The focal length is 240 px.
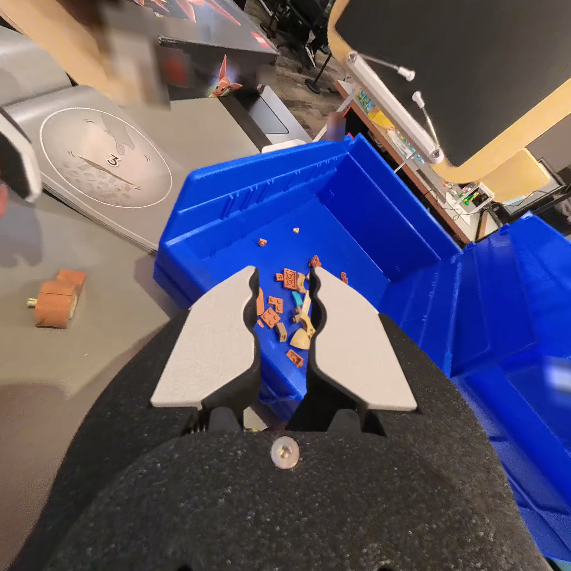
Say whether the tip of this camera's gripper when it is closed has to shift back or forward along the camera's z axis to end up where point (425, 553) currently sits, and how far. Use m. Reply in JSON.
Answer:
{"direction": "back", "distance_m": 0.106}

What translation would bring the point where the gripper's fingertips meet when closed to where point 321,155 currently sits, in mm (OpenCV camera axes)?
(40, -133, 118)

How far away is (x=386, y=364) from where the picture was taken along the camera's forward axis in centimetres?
7.4

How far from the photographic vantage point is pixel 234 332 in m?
0.084

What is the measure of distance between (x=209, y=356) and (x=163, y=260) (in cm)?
12.3

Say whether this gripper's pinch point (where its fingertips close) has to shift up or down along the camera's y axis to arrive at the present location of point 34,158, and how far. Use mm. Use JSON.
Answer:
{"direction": "up", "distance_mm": 59}

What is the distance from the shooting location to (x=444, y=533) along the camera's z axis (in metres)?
0.040

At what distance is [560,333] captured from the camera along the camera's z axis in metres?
0.155

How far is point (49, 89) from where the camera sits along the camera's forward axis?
238 mm

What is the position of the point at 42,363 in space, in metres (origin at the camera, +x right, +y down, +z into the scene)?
(-0.164, 0.053, 0.162)

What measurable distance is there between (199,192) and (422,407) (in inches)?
5.99

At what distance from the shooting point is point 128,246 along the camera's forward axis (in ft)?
0.740

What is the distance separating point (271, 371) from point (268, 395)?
0.032 meters

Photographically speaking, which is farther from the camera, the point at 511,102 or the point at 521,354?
the point at 511,102

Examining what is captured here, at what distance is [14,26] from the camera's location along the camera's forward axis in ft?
0.841

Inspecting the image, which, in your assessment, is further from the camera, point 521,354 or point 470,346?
point 470,346

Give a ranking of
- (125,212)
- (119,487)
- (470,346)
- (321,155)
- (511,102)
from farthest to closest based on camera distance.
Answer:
(511,102)
(321,155)
(125,212)
(470,346)
(119,487)

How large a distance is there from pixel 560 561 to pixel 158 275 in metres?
0.839

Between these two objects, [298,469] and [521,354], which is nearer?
[298,469]

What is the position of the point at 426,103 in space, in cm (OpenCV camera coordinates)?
(20.9, -27.0, 35.6)

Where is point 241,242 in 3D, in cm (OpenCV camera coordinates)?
(-4.8, -4.7, 26.1)

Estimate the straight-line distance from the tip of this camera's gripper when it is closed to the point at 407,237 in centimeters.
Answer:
27.1

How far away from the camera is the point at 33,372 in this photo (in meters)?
0.158

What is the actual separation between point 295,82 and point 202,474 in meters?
3.811

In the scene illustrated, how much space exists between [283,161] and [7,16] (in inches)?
13.94

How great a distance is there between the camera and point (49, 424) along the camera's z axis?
15.1cm

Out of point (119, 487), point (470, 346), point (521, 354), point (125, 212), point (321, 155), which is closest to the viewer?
point (119, 487)
